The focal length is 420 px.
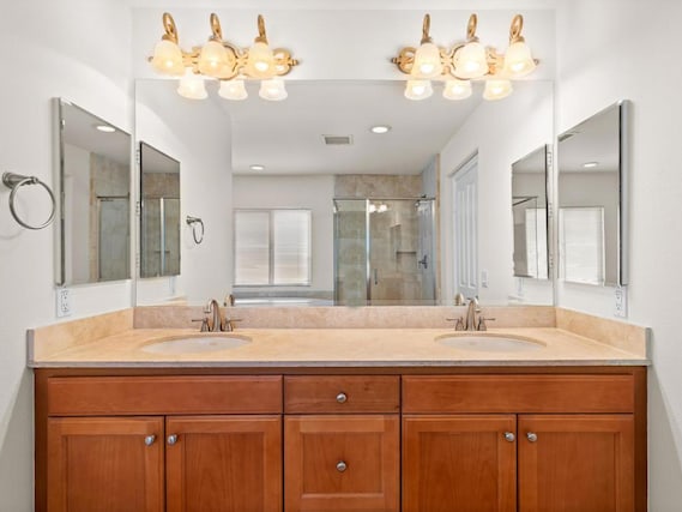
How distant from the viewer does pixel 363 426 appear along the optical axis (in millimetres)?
1480

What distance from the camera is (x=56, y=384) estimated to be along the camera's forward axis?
1.51m

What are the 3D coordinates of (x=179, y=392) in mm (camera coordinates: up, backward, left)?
(-482, -1502, 569)

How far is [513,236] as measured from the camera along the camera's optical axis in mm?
2072

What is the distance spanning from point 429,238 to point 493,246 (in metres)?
0.33

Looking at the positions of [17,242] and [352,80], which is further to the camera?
[352,80]

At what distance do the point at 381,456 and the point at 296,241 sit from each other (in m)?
1.05

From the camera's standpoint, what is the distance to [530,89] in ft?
6.66

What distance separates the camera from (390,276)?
208 centimetres

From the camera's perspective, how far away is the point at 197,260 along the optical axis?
214 cm

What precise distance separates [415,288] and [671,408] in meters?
1.08

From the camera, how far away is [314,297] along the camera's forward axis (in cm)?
210

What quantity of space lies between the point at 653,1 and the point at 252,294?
1956mm

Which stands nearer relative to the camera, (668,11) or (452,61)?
(668,11)

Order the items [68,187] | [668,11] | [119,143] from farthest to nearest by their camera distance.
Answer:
1. [119,143]
2. [68,187]
3. [668,11]

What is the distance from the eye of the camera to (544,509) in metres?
1.45

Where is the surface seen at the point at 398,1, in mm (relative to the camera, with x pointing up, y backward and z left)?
(1208, -1991, -275)

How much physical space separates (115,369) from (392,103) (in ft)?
5.45

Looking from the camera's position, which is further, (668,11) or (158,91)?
(158,91)

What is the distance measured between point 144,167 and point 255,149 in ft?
1.81

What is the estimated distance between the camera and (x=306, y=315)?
6.86 feet

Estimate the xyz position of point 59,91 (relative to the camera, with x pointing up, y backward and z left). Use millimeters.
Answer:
(615, -1613, 1054)

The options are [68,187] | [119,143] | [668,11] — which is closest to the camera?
[668,11]
